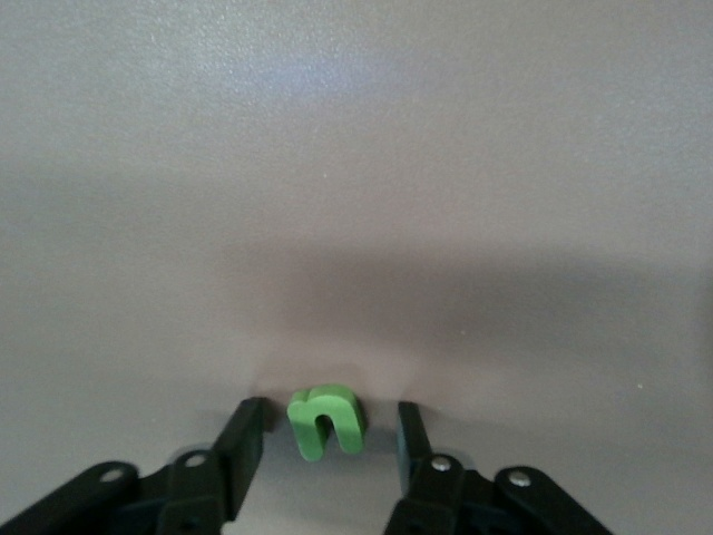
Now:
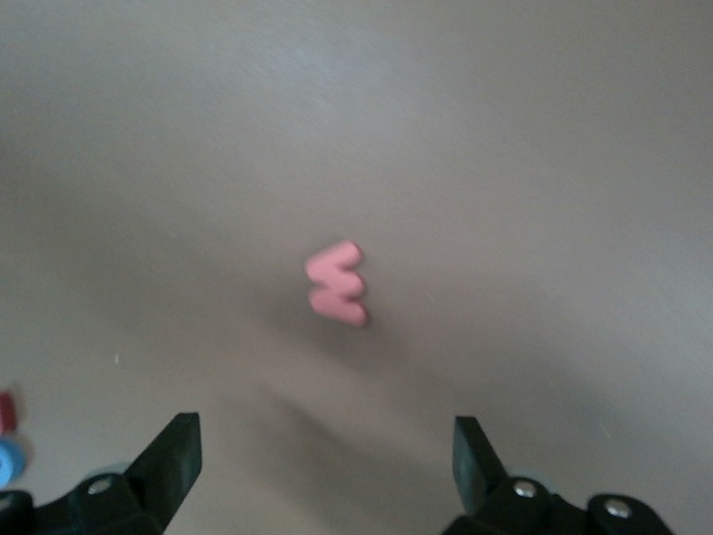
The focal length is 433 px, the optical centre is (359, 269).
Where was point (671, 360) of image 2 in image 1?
out of view
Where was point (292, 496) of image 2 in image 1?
[227, 218]
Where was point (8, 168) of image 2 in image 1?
out of view
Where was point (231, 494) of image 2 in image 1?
[145, 261]
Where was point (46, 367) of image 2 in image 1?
out of view
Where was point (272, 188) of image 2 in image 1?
out of view
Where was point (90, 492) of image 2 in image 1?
on the gripper
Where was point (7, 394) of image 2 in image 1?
out of view
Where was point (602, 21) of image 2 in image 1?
out of view
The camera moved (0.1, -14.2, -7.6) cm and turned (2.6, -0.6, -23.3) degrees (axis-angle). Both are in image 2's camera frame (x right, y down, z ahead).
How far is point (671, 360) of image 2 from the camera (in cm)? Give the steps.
Match in image 1: out of view, so can't triangulate
Estimated depth ≈ 18.6 cm
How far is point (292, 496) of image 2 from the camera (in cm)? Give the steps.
Match in image 1: (227, 218)
Lens distortion: small
With the camera's turn undone = (227, 218) rotated by (-2.6, 0.6, 23.3) degrees = (259, 191)
Parallax in y = 191 - 496 = -305 px
Pixels from centre = 191 - 269 = -78 px
Depth = (focal length · move down - pixels from centre · move ahead) / parallax = (433 · (-14.2) - (-78) · (-7.6)) / (-305) = (-6148.6 - 592.8) / (-305) = -6741.4 / (-305) = 22.1 cm
